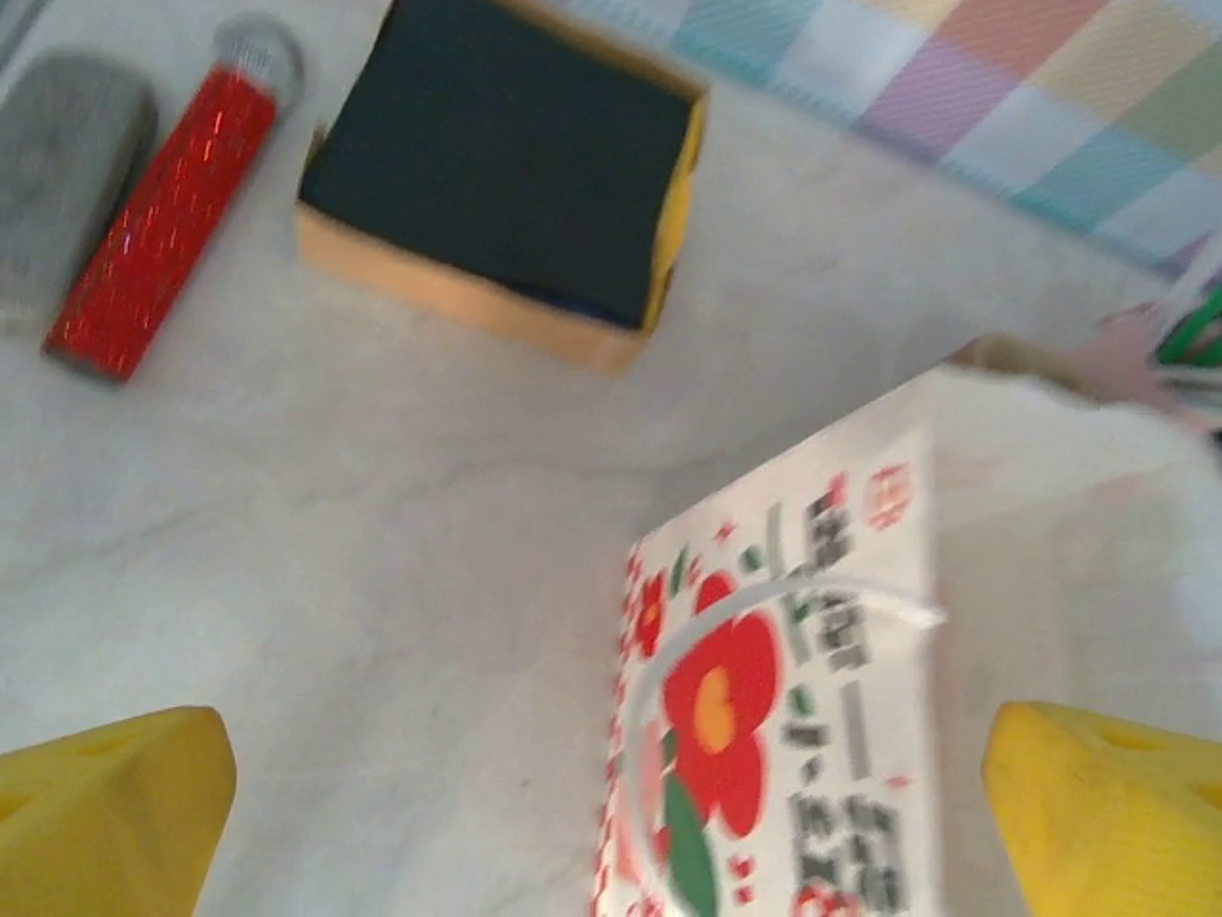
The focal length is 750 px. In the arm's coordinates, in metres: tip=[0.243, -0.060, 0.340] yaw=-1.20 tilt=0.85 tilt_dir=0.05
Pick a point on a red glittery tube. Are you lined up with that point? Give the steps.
Red glittery tube: pixel (172, 191)
Spot straight below the gripper: (386, 730)
Offset right in the picture ≈ -0.135 m
Offset up in the picture ≈ 0.263 m
Picture right, in the arm's axes = (cos(yaw), sin(yaw)) = (cos(-1.20), sin(-1.20)) = (0.362, -0.932)
Picture up, in the arm's axes = (-sin(yaw), cos(yaw)) = (0.932, 0.362)
Move = offset right × picture right + offset up × picture up = -0.135 × (0.362, -0.932) + 0.263 × (0.932, 0.362) = (0.196, 0.221) m
Goal = tip + move = (0.243, -0.060) + (0.196, 0.221) = (0.439, 0.161) m
Length of the move = √(0.196² + 0.221²) = 0.295 m
Lined up (within 0.02 m)? 0.295 ≥ 0.02, so no
